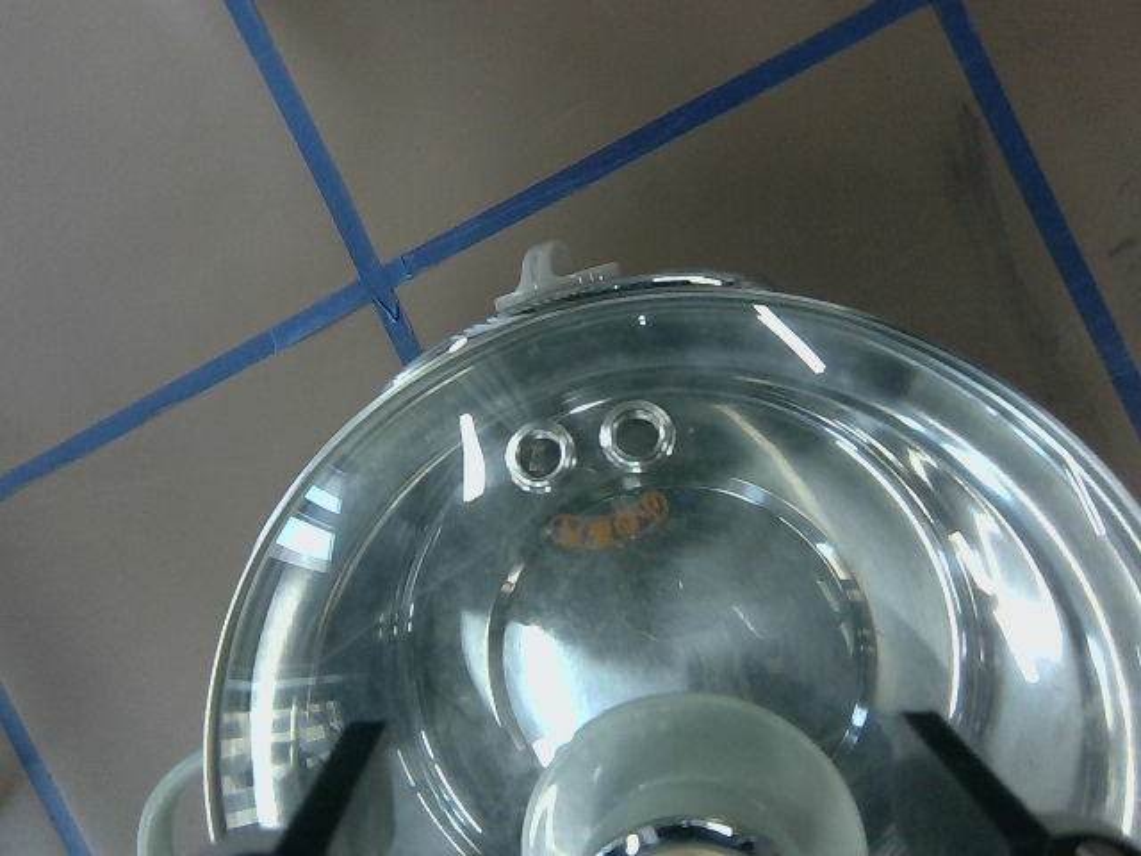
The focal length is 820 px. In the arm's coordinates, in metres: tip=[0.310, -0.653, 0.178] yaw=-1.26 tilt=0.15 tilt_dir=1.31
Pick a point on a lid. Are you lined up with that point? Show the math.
Lid: pixel (888, 534)
Spot straight below the gripper: (642, 695)
Error right in the picture ≈ 0.065 m
Error up in the picture ≈ 0.029 m
Picture right, in the arm's axes = (cos(yaw), sin(yaw)) = (cos(-1.26), sin(-1.26)) = (0.306, -0.952)
Picture up, in the arm's axes = (-sin(yaw), cos(yaw)) = (0.952, 0.306)
Move = error right · picture right + error up · picture up = 0.065 · (0.306, -0.952) + 0.029 · (0.952, 0.306) = (0.047, -0.053) m
Goal = tip + move = (0.310, -0.653) + (0.047, -0.053) = (0.357, -0.706) m
Distance to move = √(0.047² + (-0.053)²) = 0.071 m
Lined up (within 0.02 m)? 0.071 ≥ 0.02, so no
